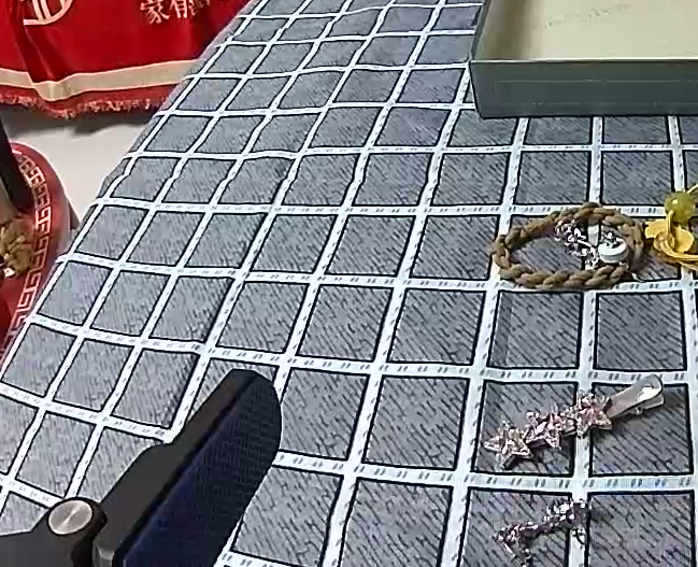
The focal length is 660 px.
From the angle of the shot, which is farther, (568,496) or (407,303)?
(407,303)

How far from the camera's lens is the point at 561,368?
23.0 centimetres

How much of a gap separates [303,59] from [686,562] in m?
0.379

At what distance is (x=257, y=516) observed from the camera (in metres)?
0.227

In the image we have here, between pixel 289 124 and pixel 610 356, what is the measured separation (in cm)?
23.5

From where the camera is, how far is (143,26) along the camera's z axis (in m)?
1.329

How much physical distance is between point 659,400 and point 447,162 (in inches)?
6.41

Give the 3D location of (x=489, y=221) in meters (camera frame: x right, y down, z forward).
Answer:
(0.063, -0.028, 0.290)

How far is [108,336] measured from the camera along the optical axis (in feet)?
1.011

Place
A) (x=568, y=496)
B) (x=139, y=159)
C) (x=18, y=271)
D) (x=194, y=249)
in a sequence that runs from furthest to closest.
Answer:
(x=18, y=271), (x=139, y=159), (x=194, y=249), (x=568, y=496)

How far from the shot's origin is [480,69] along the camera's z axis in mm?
317

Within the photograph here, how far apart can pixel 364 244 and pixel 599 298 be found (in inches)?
4.30

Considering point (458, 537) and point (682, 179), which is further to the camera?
point (682, 179)

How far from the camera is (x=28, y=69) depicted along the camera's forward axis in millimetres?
1487

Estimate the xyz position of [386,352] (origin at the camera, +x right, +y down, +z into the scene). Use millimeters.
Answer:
(14, 27, 259)

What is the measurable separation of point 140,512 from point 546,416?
164 millimetres

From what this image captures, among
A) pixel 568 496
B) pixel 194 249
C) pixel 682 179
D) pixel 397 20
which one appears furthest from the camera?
pixel 397 20

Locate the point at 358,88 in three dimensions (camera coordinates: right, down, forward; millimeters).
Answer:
(3, -116, 390)

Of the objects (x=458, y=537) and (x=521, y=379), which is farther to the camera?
(x=521, y=379)

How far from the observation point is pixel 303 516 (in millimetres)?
222

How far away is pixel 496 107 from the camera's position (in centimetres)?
33.2

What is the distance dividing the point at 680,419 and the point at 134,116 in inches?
63.50

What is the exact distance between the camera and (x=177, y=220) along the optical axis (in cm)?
35.2
